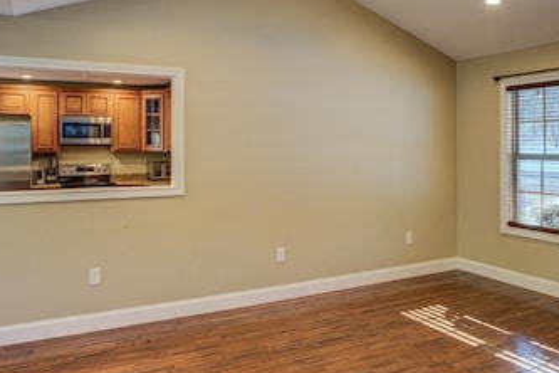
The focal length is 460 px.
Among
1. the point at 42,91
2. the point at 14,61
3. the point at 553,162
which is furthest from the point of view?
the point at 42,91

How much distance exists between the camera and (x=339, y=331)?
3802mm

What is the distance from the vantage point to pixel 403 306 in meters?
4.40

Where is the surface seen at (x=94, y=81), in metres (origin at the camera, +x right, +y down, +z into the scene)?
(-2.49, -1.41, 5.88)

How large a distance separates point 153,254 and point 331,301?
1739mm

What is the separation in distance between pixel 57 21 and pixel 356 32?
9.47ft

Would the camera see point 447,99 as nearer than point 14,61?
No

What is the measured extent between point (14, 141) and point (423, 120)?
449 centimetres

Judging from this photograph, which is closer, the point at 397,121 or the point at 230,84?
the point at 230,84

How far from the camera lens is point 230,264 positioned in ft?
13.8

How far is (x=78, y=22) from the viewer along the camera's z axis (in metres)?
3.35

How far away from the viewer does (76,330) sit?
3.57 metres

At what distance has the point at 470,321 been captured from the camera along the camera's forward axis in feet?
13.4

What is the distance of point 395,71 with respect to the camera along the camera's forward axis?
504 cm

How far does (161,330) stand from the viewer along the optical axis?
3.72 meters

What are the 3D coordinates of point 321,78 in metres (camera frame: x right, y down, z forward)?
(0.40, -1.09, 4.56)

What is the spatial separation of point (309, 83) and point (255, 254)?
1721mm

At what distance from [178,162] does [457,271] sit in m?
3.59

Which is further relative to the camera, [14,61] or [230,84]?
[230,84]

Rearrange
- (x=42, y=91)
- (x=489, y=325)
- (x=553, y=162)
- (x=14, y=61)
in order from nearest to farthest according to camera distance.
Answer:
(x=14, y=61) < (x=489, y=325) < (x=553, y=162) < (x=42, y=91)

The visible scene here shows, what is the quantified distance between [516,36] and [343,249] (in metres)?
2.69

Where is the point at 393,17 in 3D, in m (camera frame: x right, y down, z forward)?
(1.18, -1.79, 4.82)

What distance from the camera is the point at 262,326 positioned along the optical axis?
3850 mm
